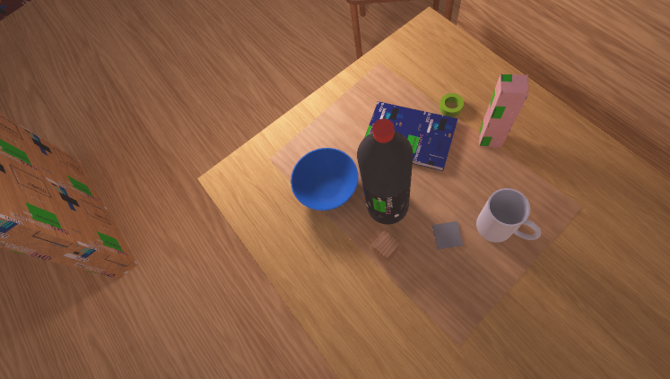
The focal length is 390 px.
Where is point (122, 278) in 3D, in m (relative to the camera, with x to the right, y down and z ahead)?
(-0.917, 0.384, 1.719)

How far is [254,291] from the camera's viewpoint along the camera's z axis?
161.3 centimetres

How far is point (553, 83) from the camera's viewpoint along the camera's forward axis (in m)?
1.046

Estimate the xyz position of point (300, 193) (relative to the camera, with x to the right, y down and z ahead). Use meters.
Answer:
(-0.074, 0.010, 0.837)

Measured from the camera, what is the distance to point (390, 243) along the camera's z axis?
758 mm

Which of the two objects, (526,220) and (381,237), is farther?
(381,237)

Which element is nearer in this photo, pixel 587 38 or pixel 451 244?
pixel 451 244

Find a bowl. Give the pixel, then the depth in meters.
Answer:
[324,178], 0.870 meters

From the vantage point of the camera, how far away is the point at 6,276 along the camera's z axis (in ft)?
5.915

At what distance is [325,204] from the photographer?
840 millimetres

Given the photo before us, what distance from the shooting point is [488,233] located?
742 mm

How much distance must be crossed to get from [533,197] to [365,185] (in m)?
0.371

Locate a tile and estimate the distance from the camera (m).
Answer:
(447, 235), 0.784 m

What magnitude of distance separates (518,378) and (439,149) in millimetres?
452

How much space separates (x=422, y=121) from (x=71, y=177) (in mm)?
1618

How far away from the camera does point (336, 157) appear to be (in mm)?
856

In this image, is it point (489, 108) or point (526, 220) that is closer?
point (526, 220)

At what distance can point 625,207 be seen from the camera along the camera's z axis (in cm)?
76.0

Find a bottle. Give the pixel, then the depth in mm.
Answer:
(386, 172), 593 mm

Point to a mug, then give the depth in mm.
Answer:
[506,212], 778 mm

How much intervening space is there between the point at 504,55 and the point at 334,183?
2.201 ft
